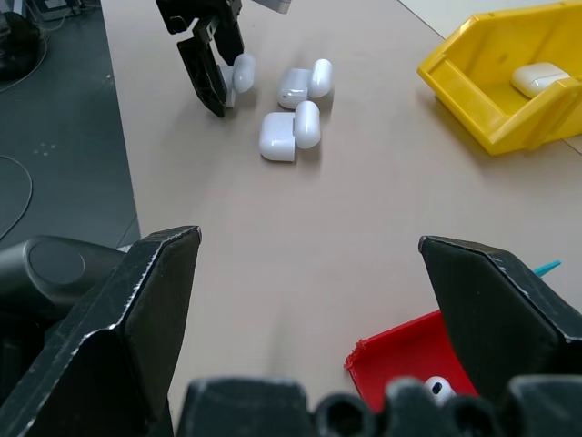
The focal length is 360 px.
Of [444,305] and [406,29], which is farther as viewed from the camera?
[406,29]

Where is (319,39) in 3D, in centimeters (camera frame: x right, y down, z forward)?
(4.1, -21.4, 42.8)

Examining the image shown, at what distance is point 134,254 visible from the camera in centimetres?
7.0

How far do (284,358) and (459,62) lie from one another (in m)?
0.311

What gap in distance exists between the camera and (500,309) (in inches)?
2.63

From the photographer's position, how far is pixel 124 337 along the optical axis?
0.056 meters

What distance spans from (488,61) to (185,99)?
0.990 ft

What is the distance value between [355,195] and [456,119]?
14.4 cm

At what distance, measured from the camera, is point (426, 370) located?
0.200 m

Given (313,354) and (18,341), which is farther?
(18,341)

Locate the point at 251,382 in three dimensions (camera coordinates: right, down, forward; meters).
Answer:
(-0.005, 0.023, 0.051)

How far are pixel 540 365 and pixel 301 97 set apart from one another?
30.5cm

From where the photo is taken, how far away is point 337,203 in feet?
0.920

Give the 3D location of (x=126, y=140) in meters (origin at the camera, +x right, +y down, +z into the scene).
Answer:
(-0.144, -0.070, 0.324)

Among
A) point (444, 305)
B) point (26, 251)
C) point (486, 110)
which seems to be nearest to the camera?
point (444, 305)

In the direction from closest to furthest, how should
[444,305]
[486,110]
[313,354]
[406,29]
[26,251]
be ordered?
[444,305], [313,354], [486,110], [26,251], [406,29]

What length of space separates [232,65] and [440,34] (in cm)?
27.2

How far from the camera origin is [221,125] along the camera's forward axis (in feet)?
1.102

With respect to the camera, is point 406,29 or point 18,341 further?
point 406,29

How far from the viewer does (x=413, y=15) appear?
477mm

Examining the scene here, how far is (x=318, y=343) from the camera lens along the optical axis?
0.699 feet

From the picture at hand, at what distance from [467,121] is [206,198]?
225 mm

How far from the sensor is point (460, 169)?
0.990ft
